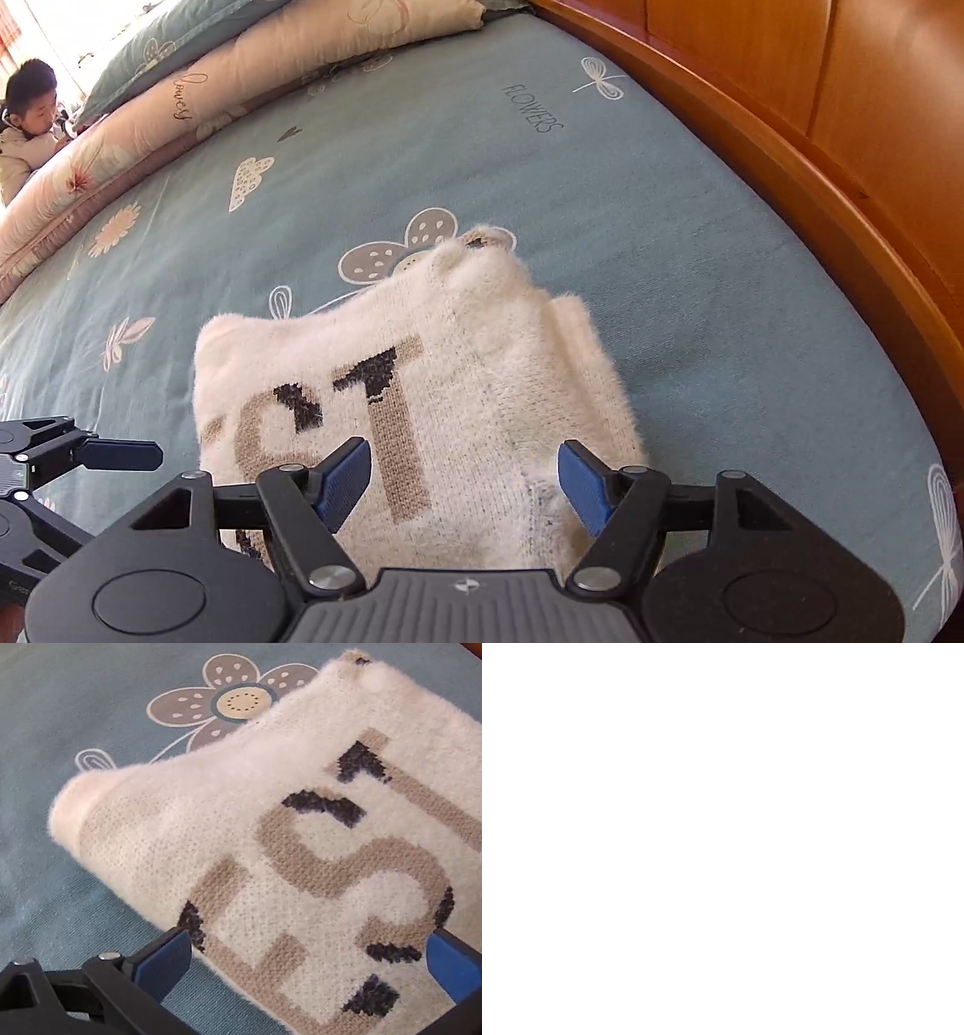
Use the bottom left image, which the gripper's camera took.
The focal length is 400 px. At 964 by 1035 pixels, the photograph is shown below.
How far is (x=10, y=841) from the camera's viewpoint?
27.2 cm

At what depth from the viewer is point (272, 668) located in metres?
0.367

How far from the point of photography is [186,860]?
196 millimetres

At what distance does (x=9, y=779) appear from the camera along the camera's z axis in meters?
0.298

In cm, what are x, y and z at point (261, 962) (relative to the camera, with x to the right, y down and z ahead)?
(0.8, 5.6, 17.6)

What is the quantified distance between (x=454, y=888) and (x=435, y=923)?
0.024 meters

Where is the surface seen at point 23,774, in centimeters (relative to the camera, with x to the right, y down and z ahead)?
(-19.0, -5.4, 30.1)

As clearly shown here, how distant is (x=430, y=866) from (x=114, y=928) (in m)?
0.195

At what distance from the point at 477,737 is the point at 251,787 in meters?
0.158

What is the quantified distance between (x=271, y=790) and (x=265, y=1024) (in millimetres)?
138

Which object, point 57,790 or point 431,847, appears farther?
point 57,790

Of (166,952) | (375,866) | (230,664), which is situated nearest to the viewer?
(166,952)

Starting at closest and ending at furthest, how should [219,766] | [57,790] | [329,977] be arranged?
[329,977], [219,766], [57,790]

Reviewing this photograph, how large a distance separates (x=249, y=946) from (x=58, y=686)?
329mm

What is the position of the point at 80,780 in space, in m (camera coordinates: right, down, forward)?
(-0.102, -0.036, 0.233)

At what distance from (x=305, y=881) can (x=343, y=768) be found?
0.076m

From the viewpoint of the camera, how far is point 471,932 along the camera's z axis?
0.559ft

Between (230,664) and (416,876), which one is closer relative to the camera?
(416,876)

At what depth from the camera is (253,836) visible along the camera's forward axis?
0.650 feet

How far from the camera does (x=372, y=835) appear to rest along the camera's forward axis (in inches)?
7.74

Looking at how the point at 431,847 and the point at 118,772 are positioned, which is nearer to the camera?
the point at 431,847

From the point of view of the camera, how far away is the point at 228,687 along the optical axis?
1.158ft

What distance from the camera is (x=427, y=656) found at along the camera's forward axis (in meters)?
0.395
